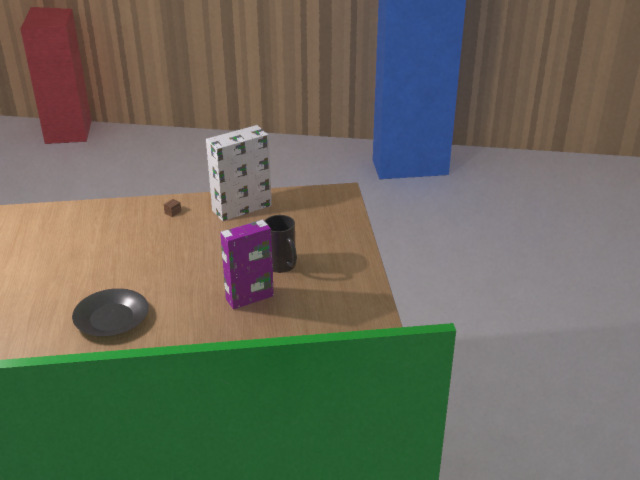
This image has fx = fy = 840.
Under 300 centimetres from the camera, the surface at (50, 413)?
yes
What's the range from the camera to the surface at (384, 302), in centimeters? Leave out the unit.
186
What's the distance to the plate @ (110, 312) from the camera position, in centimeters? Leave out the unit.
183
Distance of the mug @ (282, 242) relative to the plate @ (110, 312), in centimeters? Leave out the unit.
41
